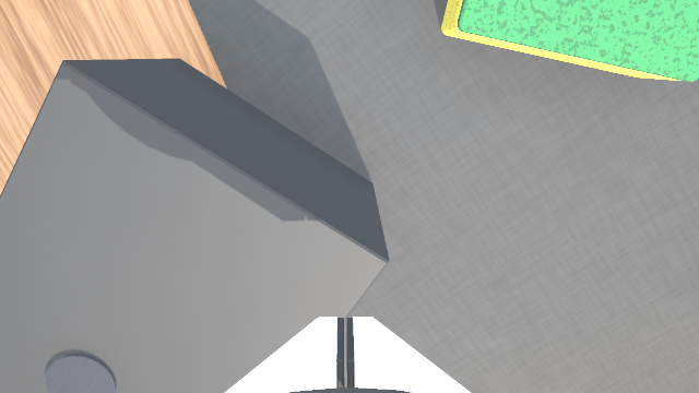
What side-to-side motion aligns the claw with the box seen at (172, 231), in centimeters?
My estimate is 5.6cm left.
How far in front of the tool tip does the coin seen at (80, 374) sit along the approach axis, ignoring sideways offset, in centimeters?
Approximately 3.1cm.
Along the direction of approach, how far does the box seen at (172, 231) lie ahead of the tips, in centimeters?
It's 3.4cm.
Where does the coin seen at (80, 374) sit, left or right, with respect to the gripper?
left
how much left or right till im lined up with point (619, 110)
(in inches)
It's 5.6in right.
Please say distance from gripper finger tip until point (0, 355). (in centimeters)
It measures 12.9cm.
